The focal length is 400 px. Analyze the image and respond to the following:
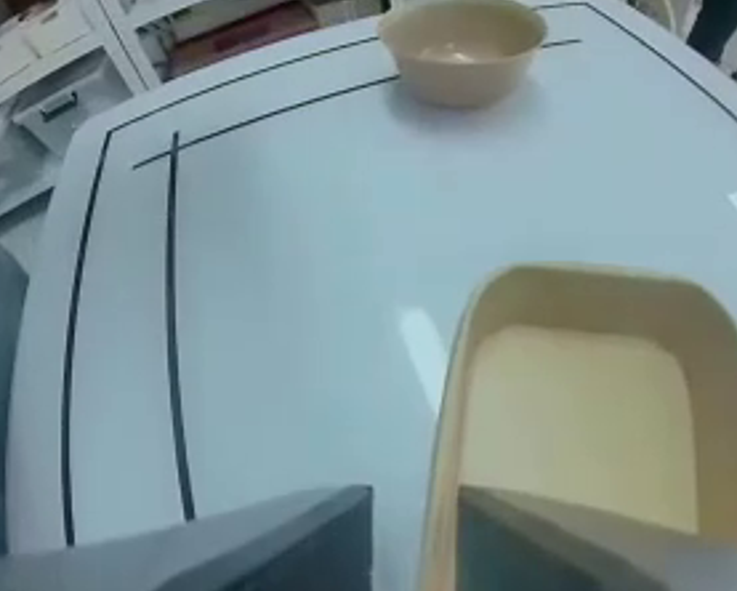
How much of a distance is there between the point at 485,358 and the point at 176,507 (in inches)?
6.02

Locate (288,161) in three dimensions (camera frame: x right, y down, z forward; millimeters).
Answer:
(-55, -91, 265)

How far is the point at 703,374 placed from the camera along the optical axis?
134mm

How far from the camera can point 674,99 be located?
241mm

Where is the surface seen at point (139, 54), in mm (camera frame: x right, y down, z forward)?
(-812, -829, 1200)

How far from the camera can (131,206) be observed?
0.891 ft

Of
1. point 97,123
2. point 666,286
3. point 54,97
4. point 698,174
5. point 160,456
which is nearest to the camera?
point 666,286

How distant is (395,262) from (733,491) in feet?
0.615

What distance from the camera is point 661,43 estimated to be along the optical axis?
0.279m

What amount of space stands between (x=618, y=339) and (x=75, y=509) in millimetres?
273

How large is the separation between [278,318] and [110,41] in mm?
1511

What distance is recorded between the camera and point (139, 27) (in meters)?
1.440

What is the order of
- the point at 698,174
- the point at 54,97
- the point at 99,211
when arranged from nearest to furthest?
the point at 698,174
the point at 99,211
the point at 54,97

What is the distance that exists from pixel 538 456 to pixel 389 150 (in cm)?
20.1

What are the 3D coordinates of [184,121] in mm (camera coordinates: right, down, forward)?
(-157, -146, 315)

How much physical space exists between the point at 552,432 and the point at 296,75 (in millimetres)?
328

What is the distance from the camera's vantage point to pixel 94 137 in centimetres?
33.5

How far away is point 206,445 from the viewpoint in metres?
0.177

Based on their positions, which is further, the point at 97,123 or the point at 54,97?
the point at 54,97

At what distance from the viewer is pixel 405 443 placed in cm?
16.4

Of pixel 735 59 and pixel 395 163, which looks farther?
pixel 735 59

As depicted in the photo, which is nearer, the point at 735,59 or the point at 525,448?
the point at 525,448

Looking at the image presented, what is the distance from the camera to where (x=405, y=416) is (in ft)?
0.557
